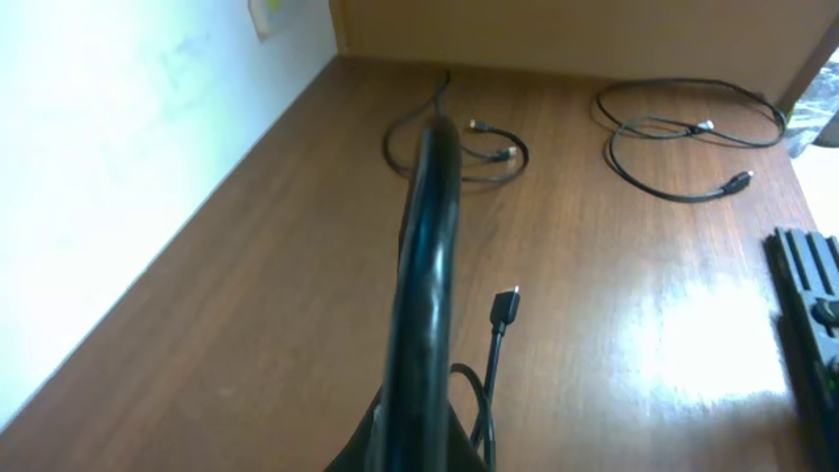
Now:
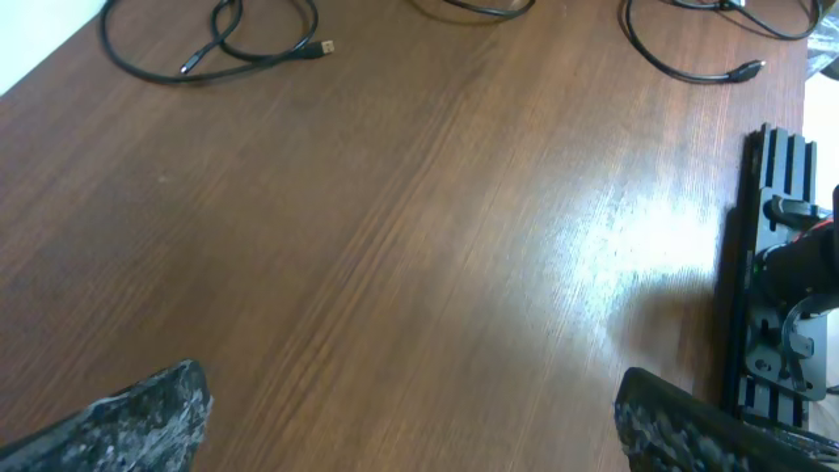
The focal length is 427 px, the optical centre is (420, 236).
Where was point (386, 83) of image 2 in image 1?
hidden
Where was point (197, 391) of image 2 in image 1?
on the gripper
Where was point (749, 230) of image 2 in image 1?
[806, 338]
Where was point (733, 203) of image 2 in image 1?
[778, 312]
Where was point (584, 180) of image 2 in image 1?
[619, 316]
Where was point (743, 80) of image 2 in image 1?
[739, 190]
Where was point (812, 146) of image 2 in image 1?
[832, 240]
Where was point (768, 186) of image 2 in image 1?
[807, 289]
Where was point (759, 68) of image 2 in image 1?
[749, 178]
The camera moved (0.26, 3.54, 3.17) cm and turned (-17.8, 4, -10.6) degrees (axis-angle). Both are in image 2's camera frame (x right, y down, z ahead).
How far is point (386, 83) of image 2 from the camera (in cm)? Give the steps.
Same point in image 1: hidden, so can't triangulate
Estimated depth ≈ 47.8 cm
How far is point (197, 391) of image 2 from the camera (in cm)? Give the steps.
Same point in image 1: it moves with the camera, so can't triangulate
Estimated depth ≈ 9.0 cm
